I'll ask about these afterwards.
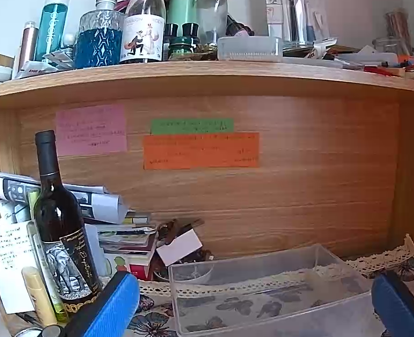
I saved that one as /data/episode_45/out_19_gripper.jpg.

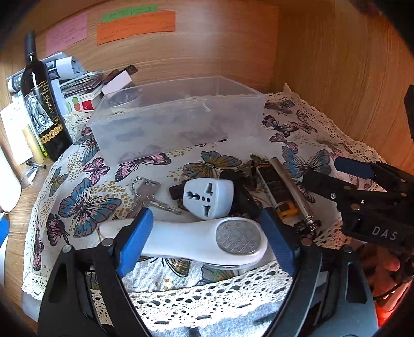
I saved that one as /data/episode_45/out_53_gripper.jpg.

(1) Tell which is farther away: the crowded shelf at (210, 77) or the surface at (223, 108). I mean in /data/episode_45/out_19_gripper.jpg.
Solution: the surface at (223, 108)
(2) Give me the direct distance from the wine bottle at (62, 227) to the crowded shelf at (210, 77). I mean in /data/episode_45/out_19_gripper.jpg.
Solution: 24.8 cm
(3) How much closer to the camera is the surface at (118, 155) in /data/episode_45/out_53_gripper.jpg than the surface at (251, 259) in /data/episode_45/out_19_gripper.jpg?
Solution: 22.2 cm
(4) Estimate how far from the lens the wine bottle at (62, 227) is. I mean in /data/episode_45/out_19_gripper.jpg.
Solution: 31.1 cm
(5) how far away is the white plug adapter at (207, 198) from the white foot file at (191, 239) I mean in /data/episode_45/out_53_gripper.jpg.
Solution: 3.7 cm
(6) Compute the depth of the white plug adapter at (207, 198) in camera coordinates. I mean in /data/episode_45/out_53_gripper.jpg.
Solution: 12.9 cm
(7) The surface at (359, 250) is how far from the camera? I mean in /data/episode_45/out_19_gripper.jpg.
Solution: 54.0 cm
